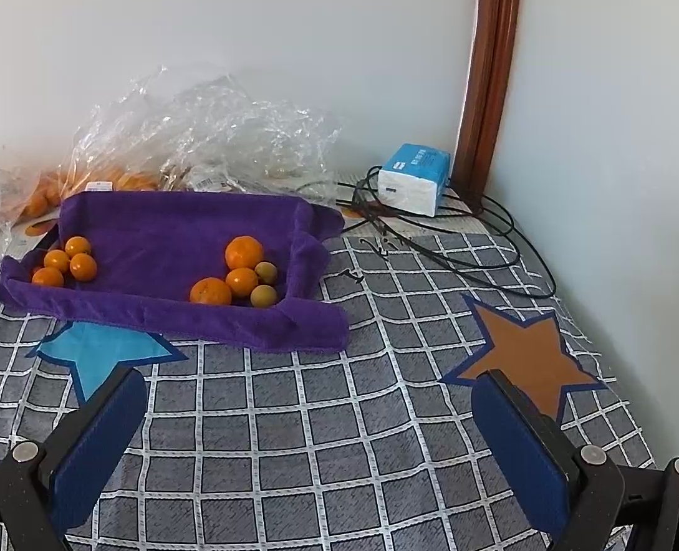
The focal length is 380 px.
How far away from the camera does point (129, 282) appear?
379 millimetres

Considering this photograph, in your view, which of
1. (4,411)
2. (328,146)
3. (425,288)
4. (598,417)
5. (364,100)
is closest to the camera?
(4,411)

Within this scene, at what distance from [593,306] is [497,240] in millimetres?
172

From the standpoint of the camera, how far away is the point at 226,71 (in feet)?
1.699

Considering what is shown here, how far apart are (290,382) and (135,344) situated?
0.154 metres

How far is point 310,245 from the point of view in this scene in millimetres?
400

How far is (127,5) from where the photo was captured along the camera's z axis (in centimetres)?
40.7

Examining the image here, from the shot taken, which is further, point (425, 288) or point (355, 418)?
point (425, 288)

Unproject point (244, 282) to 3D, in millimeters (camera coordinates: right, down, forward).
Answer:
(-93, 7, 370)

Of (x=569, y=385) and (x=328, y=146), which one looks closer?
(x=569, y=385)

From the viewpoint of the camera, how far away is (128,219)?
463 millimetres

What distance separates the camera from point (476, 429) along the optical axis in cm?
28.5

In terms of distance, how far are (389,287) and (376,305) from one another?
0.037 m

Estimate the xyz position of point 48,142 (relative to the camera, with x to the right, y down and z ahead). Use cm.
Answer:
(-50.2, -22.9, 49.6)

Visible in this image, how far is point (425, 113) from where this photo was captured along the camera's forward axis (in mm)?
633

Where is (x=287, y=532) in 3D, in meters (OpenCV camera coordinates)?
(-0.031, 0.175, 0.216)

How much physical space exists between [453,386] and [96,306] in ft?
1.127

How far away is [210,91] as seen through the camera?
0.515 meters

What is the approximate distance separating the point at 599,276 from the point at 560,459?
0.468 meters

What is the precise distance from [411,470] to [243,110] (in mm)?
499

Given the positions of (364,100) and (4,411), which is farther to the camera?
(364,100)

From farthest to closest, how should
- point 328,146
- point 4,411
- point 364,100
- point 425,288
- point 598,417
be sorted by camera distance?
point 364,100
point 328,146
point 425,288
point 598,417
point 4,411

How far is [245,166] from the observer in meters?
0.532
